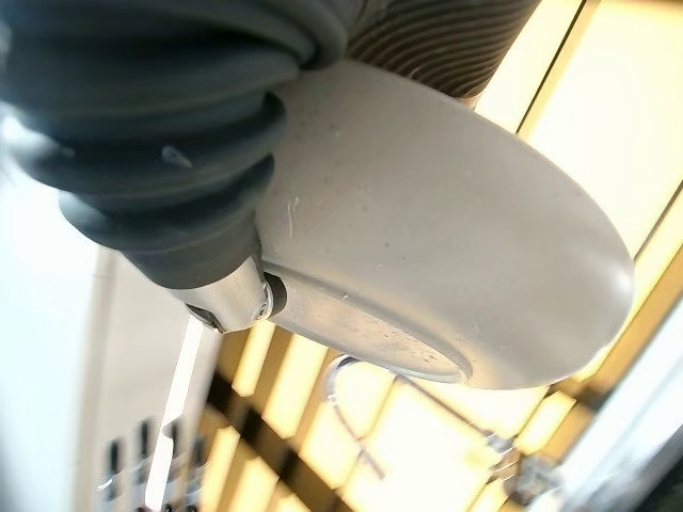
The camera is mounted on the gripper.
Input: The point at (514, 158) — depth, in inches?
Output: Around 3 in.
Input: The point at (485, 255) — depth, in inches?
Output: Around 3 in.
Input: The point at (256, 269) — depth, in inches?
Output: Around 4 in.
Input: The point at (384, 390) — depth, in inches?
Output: Around 24 in.
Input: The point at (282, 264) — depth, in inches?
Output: Around 4 in.
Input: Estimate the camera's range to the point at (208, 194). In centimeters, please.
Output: Around 6 cm.
